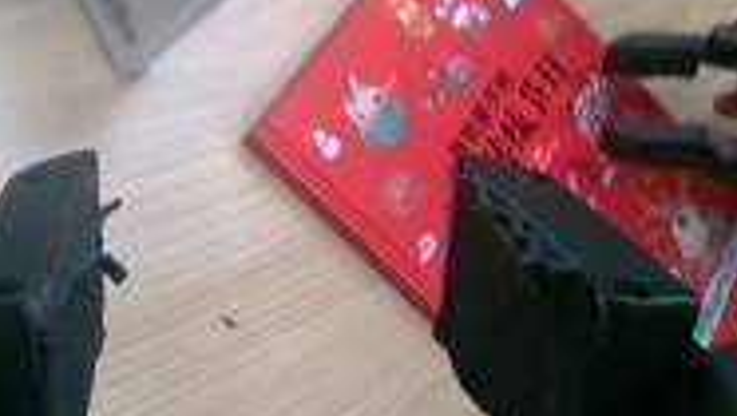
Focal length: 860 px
Question: Looking at this photo, what's the depth of the point at 616,104? Tell me briefly.
Answer: Along the camera's viewing axis, the point at 616,104 is 0.442 meters out.

Question: Range to the point at 525,326? Tell me briefly.
Answer: Along the camera's viewing axis, the point at 525,326 is 0.091 meters out.

Question: What's the depth to the point at 445,128? Tell me briefly.
Answer: Along the camera's viewing axis, the point at 445,128 is 0.379 meters out.

